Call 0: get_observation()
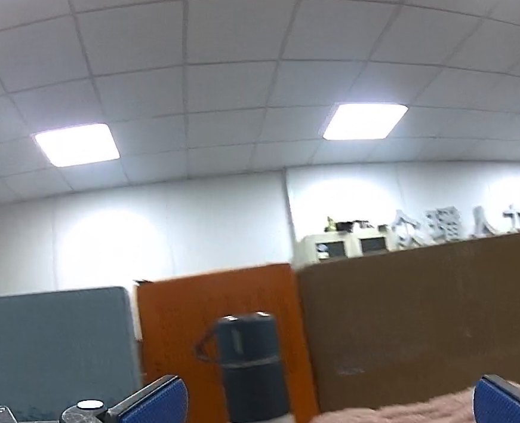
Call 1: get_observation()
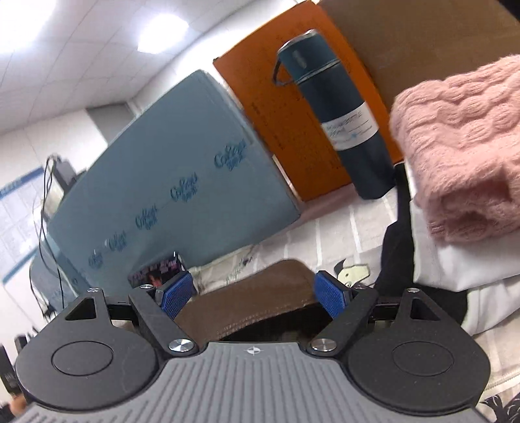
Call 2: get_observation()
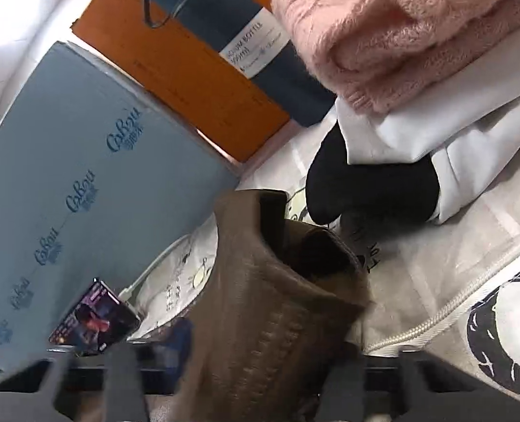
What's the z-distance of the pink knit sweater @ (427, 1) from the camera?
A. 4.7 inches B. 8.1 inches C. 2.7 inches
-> A. 4.7 inches
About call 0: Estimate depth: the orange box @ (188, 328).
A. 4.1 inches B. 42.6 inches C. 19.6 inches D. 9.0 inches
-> C. 19.6 inches
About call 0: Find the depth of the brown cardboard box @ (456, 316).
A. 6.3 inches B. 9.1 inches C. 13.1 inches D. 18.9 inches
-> D. 18.9 inches
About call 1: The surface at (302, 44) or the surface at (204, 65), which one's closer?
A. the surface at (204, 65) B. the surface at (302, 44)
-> B. the surface at (302, 44)
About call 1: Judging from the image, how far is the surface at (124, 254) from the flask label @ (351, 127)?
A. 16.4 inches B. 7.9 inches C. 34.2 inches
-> A. 16.4 inches
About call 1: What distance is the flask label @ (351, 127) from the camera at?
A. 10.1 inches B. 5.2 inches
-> A. 10.1 inches
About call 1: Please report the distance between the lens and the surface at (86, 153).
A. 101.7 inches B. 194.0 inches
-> A. 101.7 inches
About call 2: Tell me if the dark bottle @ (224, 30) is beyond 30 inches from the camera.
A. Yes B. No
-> B. No
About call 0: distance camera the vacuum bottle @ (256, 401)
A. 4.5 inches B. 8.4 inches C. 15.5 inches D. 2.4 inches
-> C. 15.5 inches
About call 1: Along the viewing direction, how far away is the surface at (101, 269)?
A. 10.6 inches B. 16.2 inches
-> B. 16.2 inches
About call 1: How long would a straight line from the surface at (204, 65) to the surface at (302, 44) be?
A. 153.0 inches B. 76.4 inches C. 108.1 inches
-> A. 153.0 inches
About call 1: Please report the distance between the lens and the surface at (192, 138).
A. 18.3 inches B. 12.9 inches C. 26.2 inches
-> B. 12.9 inches
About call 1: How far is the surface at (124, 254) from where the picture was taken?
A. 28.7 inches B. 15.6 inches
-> B. 15.6 inches
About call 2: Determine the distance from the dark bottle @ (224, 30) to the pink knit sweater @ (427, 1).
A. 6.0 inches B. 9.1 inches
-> B. 9.1 inches
